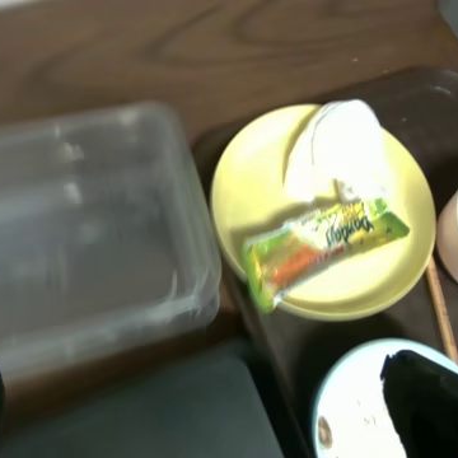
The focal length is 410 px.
Would the horizontal pixel coordinate of the centre be smaller than that of the yellow plate at x=361, y=285?
yes
Does the right side of the frame lie nearer to the yellow plate at x=361, y=285 than the left side does?
yes
